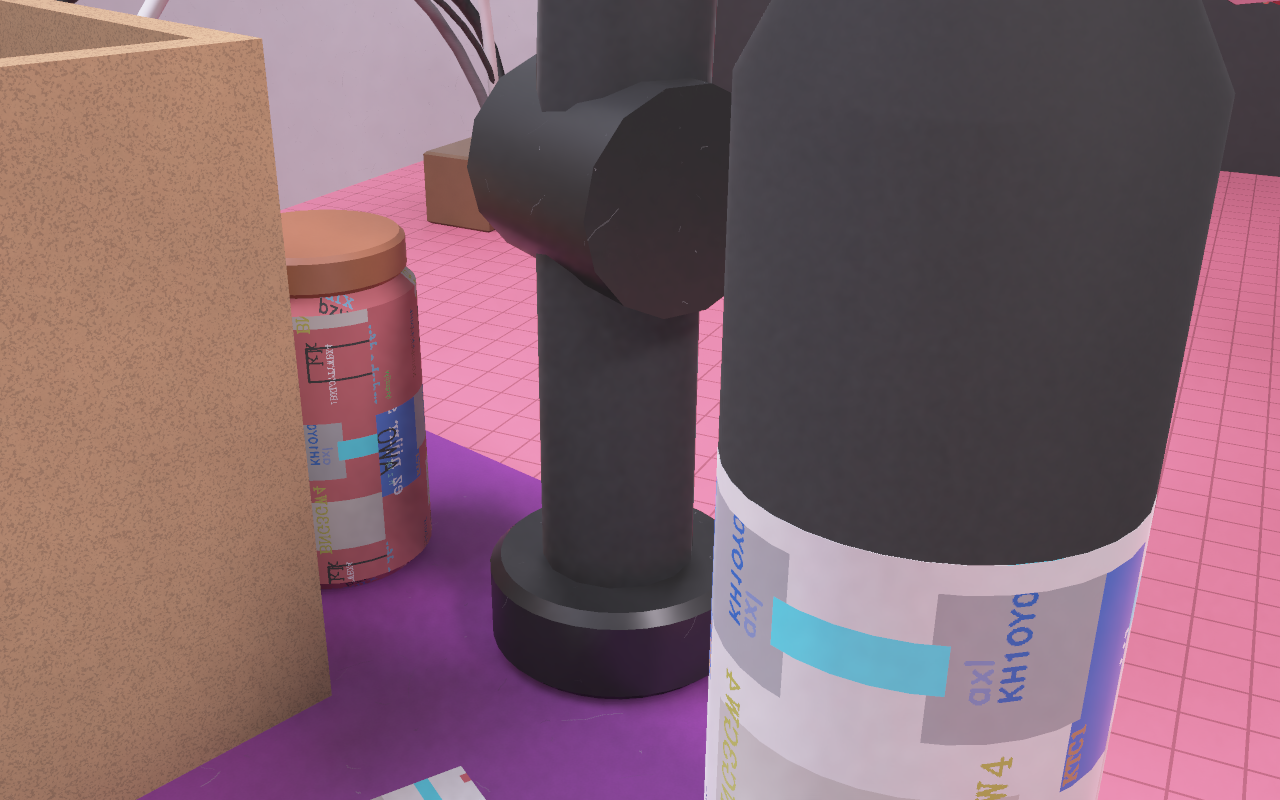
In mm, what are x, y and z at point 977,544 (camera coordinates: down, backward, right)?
(25, -221, 59)

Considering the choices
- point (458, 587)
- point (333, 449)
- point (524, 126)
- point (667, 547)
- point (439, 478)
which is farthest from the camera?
point (439, 478)

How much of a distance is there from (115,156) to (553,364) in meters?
0.147

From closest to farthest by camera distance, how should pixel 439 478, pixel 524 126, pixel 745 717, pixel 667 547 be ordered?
1. pixel 745 717
2. pixel 524 126
3. pixel 667 547
4. pixel 439 478

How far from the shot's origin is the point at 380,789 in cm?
39.4

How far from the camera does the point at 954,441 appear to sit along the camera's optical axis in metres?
0.214

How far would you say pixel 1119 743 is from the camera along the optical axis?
16.48 inches

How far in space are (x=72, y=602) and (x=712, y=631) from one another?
0.625 ft

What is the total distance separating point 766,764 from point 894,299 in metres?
0.106

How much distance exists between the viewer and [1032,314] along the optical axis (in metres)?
0.204

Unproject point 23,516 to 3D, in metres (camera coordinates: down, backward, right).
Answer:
(0.031, -0.336, -0.164)

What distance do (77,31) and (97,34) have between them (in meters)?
0.013

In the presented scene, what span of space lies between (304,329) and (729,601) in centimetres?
24.3

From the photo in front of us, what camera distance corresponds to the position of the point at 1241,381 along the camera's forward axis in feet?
2.317

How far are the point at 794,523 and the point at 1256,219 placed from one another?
92.8 cm

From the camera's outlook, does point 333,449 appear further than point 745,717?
Yes

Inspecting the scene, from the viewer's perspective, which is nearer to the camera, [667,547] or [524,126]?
[524,126]

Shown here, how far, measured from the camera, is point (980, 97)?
19.2cm

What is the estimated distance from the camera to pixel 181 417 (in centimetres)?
36.3

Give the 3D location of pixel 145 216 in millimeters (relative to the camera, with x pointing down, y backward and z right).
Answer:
(-49, -338, -132)

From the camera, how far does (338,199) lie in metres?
1.046

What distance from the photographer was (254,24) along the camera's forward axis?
122.61 inches
